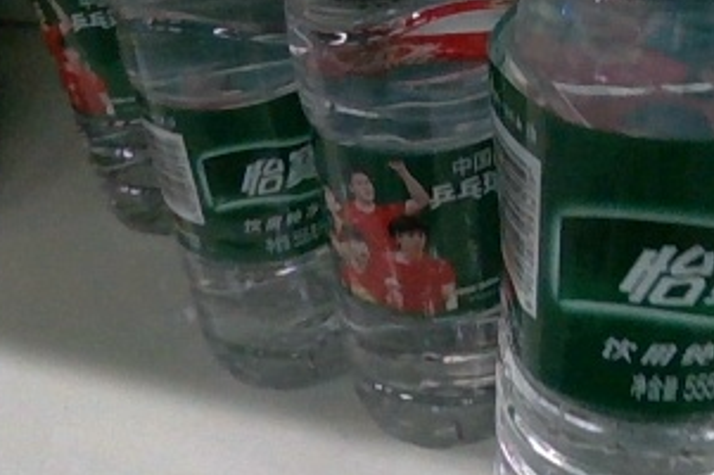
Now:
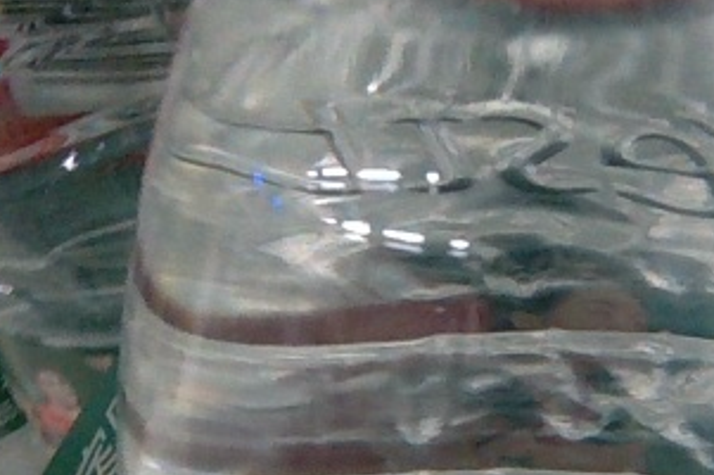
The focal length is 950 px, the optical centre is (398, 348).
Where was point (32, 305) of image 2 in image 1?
[365, 126]
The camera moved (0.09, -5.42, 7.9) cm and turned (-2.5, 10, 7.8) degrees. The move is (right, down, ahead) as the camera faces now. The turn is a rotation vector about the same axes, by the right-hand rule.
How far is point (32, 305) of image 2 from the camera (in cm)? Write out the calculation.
Match in image 1: (365, 126)
Lens distortion: small
With the camera's turn undone = (365, 126) rotated by (2.5, -10, -7.8) degrees = (161, 94)
Disparity in y = 94 - 305 = -211 px
Pixels from centre = 94 - 348 = -254 px
Depth = (focal length * move down - pixels from centre * move ahead) / disparity = (950 * (-5.42) - (-254) * 7.9) / (-211) = (-5149 - (-2006.6)) / (-211) = -3142.4 / (-211) = 14.9 cm
